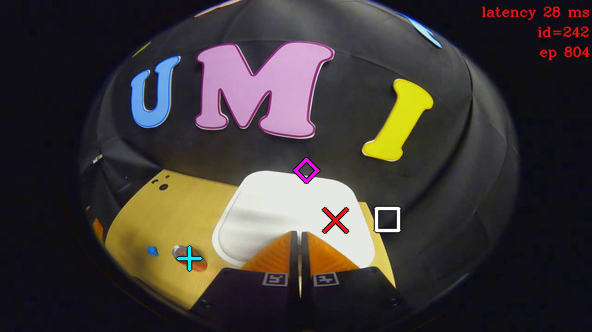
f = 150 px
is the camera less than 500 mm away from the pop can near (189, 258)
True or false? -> true
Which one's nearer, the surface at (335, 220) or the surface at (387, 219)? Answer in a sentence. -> Between the surface at (335, 220) and the surface at (387, 219), the one more in the foreground is the surface at (335, 220).
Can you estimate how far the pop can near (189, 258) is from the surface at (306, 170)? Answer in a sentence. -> The distance from the surface at (306, 170) to the pop can near (189, 258) is 458 mm.
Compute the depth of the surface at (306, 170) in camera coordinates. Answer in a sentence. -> Measured from the camera, the surface at (306, 170) is 485 mm away.
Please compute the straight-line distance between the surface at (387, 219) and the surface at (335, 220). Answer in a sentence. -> In the real scene, the surface at (387, 219) and the surface at (335, 220) are separated by 630 mm, point to point.
